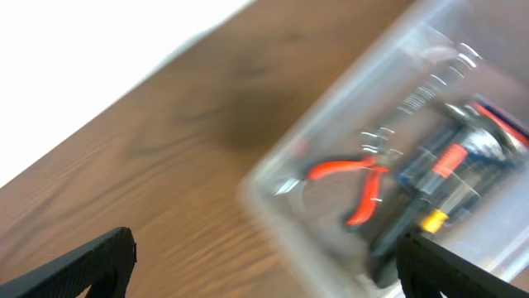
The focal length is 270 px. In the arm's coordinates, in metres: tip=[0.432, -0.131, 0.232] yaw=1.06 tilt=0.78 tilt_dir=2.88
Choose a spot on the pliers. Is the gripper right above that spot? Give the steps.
Pliers: pixel (369, 195)
Where the gripper would land: (312, 235)
Gap right in the image ≈ 0.069 m
Gap up in the image ≈ 0.045 m
Image right, in the arm's axes = (cos(yaw), sin(yaw)) = (cos(1.06), sin(1.06)) = (0.489, 0.872)
Image up, in the arm's axes = (-sin(yaw), cos(yaw)) = (-0.872, 0.489)
Move = gap right · image right + gap up · image up = 0.069 · (0.489, 0.872) + 0.045 · (-0.872, 0.489) = (-0.005, 0.082) m
Target = tip + move = (0.432, -0.131) + (-0.005, 0.082) = (0.427, -0.049) m
Distance to move = √((-0.005)² + 0.082²) = 0.082 m
Lined up (within 0.02 m)? 0.082 ≥ 0.02, so no
